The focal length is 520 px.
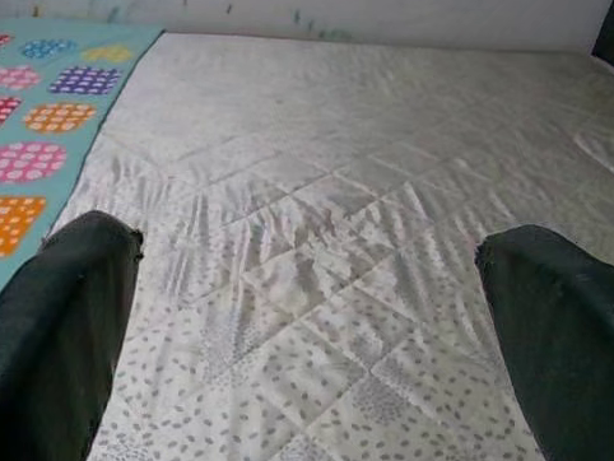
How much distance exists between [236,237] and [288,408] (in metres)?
0.27

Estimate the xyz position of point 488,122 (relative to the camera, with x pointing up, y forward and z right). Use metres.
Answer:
(0.220, 1.076, 0.368)

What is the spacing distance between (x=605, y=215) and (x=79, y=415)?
0.91m

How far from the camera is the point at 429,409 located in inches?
20.03

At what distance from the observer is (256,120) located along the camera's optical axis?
984 mm

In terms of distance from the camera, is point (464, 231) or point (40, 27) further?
point (40, 27)

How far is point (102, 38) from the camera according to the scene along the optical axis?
125.4cm

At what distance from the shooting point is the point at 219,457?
0.45m

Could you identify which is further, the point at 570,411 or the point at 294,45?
the point at 294,45

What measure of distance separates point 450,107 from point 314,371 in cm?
78.1

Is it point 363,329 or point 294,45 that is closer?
point 363,329

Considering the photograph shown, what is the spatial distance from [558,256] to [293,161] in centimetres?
79.6

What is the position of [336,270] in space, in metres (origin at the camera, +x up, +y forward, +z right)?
(-0.050, 0.660, 0.037)

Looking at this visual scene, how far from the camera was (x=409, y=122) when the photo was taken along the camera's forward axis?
1039mm

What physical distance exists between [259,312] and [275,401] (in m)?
0.12

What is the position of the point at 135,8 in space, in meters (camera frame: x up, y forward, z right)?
(0.603, 1.359, -0.464)

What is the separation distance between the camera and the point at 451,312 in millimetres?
620

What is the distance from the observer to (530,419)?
0.09 meters

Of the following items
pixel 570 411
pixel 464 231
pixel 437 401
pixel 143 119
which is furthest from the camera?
pixel 143 119

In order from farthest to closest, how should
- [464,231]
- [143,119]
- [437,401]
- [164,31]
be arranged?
[164,31], [143,119], [464,231], [437,401]

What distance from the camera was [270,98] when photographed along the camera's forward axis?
1.07m

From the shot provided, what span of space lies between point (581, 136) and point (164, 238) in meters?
0.85

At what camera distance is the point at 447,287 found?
25.76 inches
